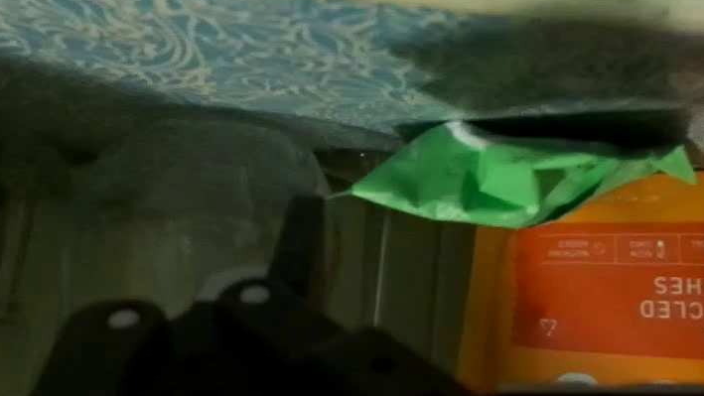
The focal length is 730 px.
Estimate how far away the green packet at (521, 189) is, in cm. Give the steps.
True span ≈ 2.4 cm
Endpoints: (518, 227), (527, 139)
Span in pixels = √((527 - 518)² + (227 - 139)²) = 88 px
Depth = focal length × true span / span in pixels = 730 × 2.4 / 88 = 19.9 cm
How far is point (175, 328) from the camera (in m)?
0.114
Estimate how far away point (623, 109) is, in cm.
18.0
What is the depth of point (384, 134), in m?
0.240
